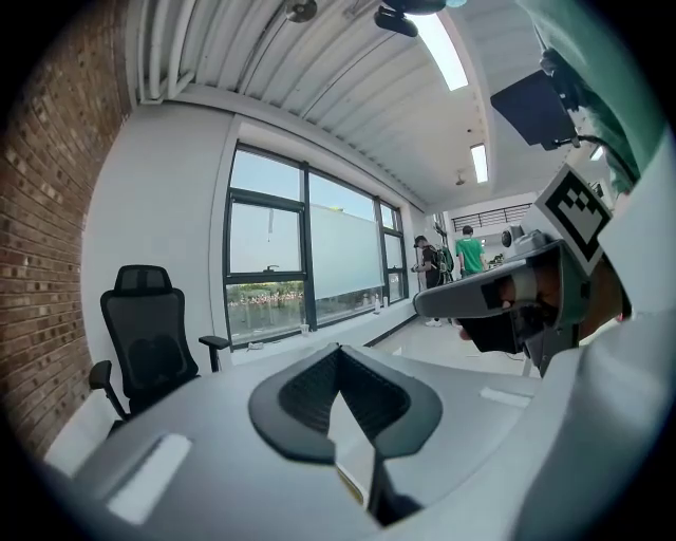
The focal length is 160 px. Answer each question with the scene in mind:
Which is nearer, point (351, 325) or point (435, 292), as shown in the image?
point (435, 292)

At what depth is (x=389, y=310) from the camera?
2591 millimetres

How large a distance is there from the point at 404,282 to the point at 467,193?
2.844 meters

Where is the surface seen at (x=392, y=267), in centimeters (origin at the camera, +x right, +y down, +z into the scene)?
(115.5, -0.7, 317.9)

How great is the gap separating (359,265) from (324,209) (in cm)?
101.0

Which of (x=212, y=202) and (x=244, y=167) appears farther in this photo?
(x=244, y=167)

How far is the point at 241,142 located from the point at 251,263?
4.552 ft

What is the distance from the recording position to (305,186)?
6.141 feet

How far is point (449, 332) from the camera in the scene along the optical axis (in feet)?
6.839

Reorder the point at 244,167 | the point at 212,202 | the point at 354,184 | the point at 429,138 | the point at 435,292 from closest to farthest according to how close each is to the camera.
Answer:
the point at 435,292, the point at 212,202, the point at 244,167, the point at 429,138, the point at 354,184

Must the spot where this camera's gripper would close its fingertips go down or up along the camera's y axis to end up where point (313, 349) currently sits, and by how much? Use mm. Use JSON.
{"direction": "down", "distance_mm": 742}

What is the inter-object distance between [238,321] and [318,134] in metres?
2.261

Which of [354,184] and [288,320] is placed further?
[354,184]

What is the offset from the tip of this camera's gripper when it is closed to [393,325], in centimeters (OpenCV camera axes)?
(93.9, 90.9, 236.5)

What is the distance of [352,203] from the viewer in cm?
257.9

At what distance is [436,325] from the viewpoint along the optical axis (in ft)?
8.002

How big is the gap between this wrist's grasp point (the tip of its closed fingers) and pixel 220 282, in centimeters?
123.6

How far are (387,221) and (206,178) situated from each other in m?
3.190

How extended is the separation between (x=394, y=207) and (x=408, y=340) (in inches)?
113.76

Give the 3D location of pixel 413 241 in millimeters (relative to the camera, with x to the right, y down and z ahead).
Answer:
(1752, -609, 3387)

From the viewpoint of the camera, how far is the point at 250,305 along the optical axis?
1419 mm

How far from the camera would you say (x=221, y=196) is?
1028 mm

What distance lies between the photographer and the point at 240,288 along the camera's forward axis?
136.1 centimetres

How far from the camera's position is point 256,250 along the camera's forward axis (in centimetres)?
147.7

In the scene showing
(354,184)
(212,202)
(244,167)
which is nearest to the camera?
(212,202)

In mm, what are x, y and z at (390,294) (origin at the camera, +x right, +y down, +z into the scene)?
(1089, 529, 3102)

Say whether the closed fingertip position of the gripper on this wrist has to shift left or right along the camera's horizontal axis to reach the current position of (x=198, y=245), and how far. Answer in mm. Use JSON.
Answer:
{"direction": "left", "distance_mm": 989}
